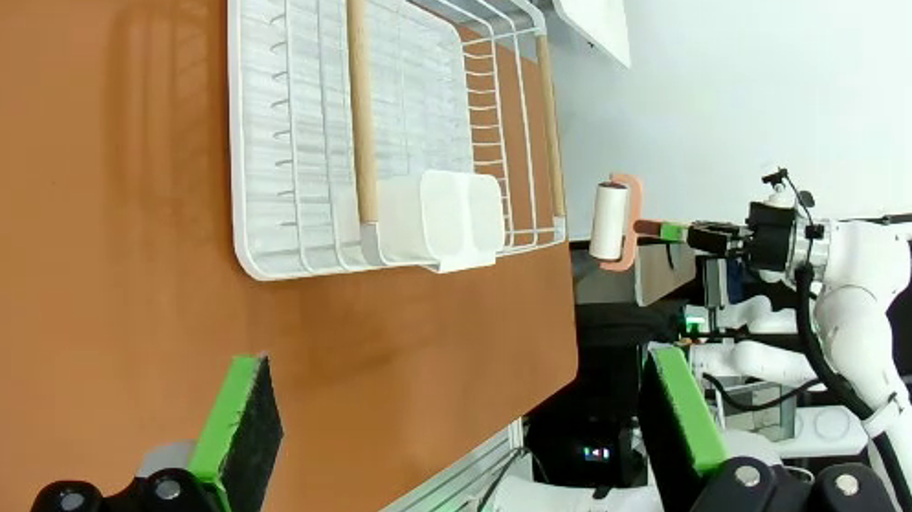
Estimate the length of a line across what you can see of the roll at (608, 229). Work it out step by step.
Physical size: about 11.1 cm
Opposite edges: (605, 260), (614, 182)
Size in pixels = sqrt((614 - 605)^2 + (260 - 182)^2) = 79 px
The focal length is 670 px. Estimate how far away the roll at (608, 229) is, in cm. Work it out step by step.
Distance = focal length * physical size / size in pixels = 670 * 11.1 / 79 = 94.1 cm
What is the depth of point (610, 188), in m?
0.903
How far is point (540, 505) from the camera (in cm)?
103.1
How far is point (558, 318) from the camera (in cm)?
116.1
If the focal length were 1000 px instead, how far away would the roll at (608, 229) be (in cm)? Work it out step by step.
Distance = focal length * physical size / size in pixels = 1000 * 11.1 / 79 = 140.5 cm
